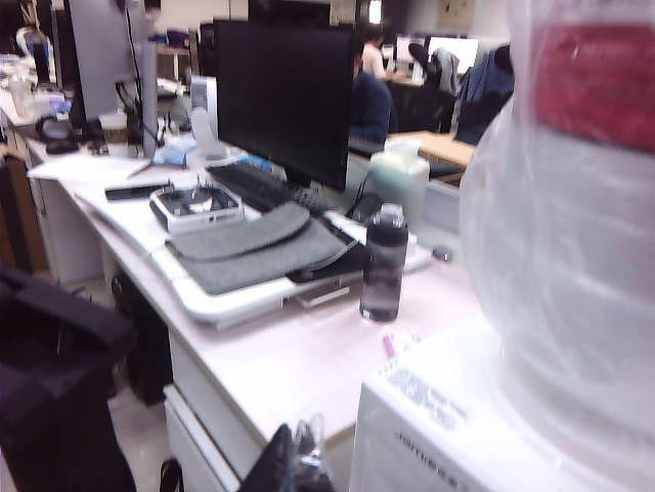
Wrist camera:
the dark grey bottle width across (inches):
2.6
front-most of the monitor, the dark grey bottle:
dark grey bottle
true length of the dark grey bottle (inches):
8.1
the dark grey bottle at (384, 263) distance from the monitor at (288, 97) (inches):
19.8
